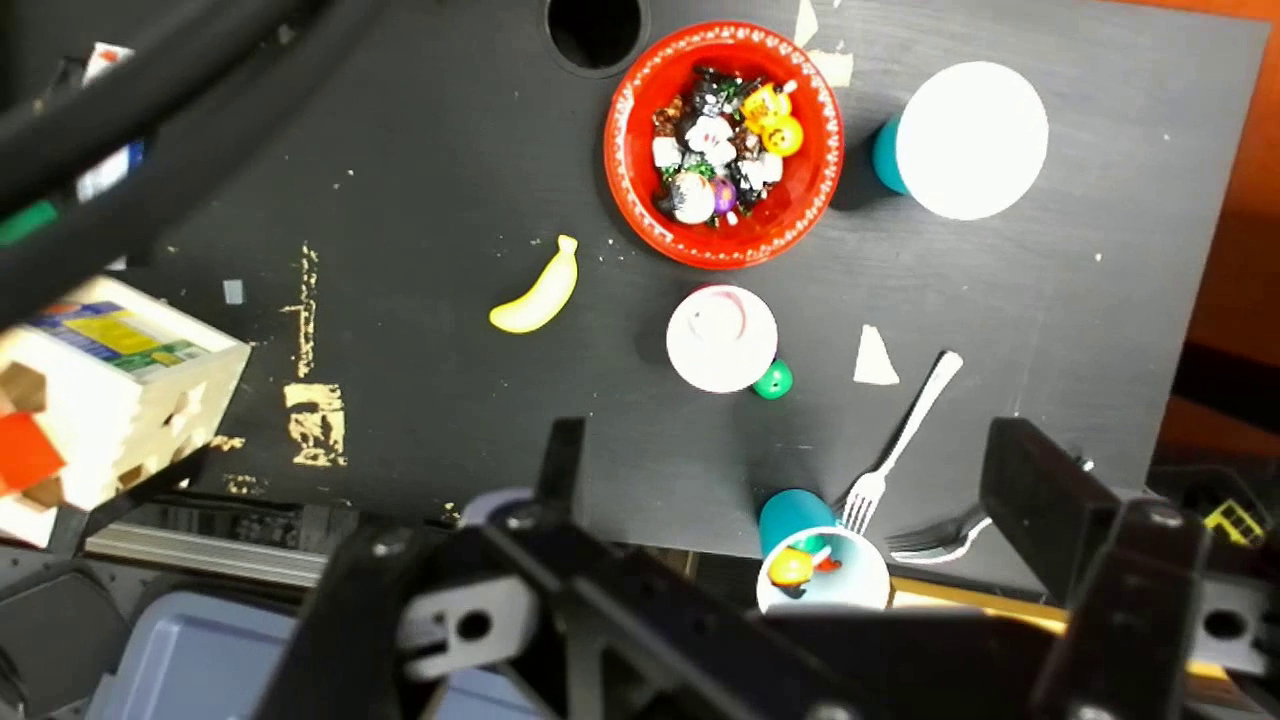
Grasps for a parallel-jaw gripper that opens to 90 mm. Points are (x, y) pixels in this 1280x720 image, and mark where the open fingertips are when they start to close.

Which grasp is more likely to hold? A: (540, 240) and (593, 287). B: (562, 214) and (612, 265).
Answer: A

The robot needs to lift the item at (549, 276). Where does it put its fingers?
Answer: [[528, 274], [570, 314]]

